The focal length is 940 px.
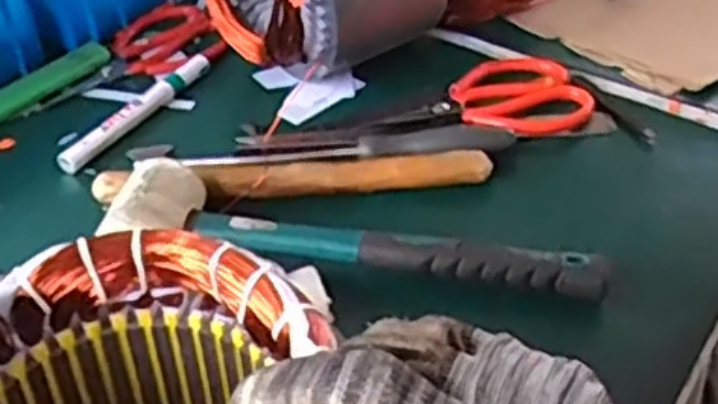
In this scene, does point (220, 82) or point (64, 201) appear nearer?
point (64, 201)

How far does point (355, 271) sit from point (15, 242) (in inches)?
8.51

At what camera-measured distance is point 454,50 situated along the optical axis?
72.8 centimetres

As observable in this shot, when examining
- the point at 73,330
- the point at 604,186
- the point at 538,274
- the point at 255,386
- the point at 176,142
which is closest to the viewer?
the point at 255,386

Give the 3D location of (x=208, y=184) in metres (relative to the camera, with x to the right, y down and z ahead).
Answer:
(-0.093, -0.012, 0.596)

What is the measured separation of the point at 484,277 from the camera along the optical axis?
523mm

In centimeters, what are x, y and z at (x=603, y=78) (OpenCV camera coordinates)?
(18.3, -9.2, 68.7)

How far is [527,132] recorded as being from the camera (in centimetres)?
63.4

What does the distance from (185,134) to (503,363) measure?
0.44 m

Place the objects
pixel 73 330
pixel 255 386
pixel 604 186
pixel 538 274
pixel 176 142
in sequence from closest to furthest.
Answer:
pixel 255 386 < pixel 73 330 < pixel 538 274 < pixel 604 186 < pixel 176 142

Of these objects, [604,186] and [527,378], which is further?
[604,186]

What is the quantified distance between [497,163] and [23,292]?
358 millimetres

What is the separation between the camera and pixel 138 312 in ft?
1.14

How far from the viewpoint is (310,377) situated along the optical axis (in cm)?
25.5

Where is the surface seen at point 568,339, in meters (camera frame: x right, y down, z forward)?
(0.117, 0.076, 0.524)

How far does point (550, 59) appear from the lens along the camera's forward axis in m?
0.70

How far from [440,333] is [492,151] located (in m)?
0.36

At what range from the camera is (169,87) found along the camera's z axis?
27.13 inches

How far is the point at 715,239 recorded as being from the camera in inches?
22.25

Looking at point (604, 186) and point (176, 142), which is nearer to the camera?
point (604, 186)

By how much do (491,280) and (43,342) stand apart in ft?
0.85

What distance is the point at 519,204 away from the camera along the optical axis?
60.0 cm

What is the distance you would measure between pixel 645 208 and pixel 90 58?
16.70 inches
